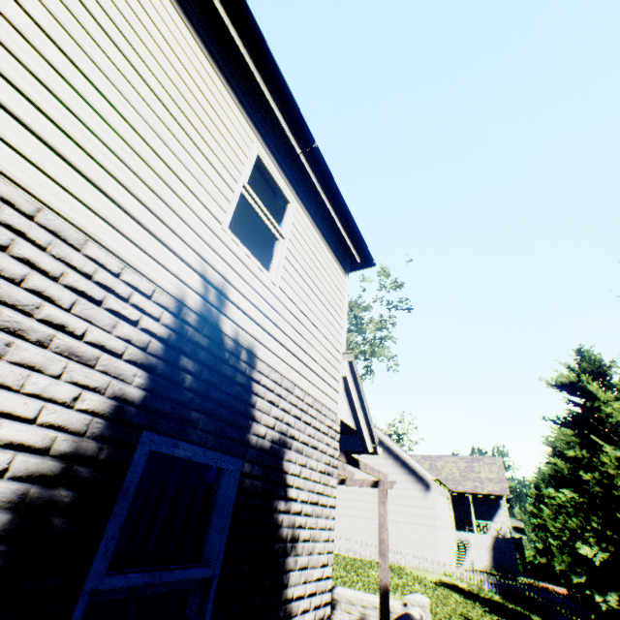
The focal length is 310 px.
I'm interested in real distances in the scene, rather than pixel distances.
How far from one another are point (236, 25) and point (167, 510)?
490cm

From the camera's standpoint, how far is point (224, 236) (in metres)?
3.08

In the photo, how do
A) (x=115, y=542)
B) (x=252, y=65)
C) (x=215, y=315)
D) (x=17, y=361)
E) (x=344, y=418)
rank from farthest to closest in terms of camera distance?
(x=344, y=418) → (x=252, y=65) → (x=215, y=315) → (x=115, y=542) → (x=17, y=361)

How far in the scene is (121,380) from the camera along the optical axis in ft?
6.39

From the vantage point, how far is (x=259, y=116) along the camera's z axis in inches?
164

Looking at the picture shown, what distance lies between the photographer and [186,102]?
2.94 metres

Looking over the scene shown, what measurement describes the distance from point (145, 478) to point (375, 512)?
29491 millimetres

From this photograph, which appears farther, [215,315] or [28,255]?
[215,315]

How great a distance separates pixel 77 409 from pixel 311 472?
2.78 meters

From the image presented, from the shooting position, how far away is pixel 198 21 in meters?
3.33

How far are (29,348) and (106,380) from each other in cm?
42

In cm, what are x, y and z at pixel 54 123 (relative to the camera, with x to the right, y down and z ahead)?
(-154, -112, 187)

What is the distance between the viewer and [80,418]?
1716mm

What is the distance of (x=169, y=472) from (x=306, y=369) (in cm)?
197

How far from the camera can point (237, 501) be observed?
2.62m

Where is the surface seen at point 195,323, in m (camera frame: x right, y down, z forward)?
(-0.95, 0.11, 2.55)

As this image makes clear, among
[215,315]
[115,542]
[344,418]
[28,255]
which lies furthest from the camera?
[344,418]

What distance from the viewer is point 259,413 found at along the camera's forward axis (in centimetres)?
307

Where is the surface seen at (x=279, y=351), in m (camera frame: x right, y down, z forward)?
(-0.35, 0.48, 3.58)

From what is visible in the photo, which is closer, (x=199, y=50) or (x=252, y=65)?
(x=199, y=50)

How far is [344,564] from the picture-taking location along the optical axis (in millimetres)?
18938

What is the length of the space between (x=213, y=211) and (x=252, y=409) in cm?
195

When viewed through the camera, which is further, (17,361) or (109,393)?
(109,393)
